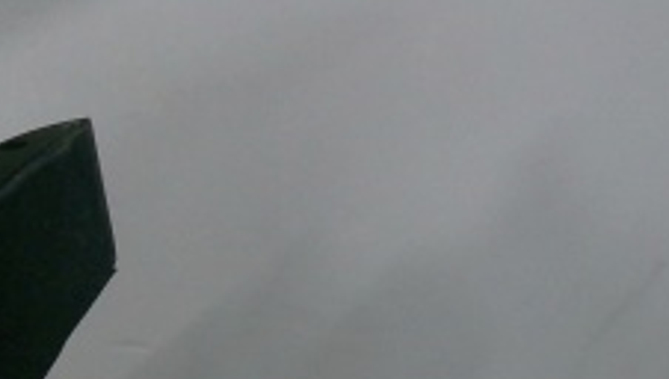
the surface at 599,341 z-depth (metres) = 0.128
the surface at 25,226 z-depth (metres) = 0.076
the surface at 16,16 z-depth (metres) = 0.168
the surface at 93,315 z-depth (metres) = 0.132
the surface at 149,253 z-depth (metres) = 0.138
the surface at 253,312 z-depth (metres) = 0.132
